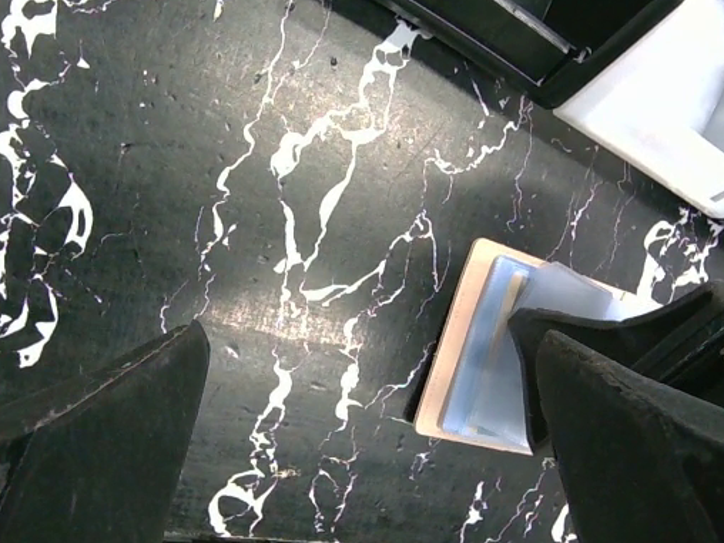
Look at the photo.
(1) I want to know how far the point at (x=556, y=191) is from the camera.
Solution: 28.8 centimeters
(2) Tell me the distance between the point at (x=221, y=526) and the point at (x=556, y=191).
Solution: 23.7 centimeters
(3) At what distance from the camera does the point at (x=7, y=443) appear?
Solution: 7.4 centimeters
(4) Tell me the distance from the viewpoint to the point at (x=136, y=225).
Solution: 23.2 centimeters
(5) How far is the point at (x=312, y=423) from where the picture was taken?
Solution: 27.3 centimeters
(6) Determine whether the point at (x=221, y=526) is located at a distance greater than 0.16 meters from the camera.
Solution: Yes
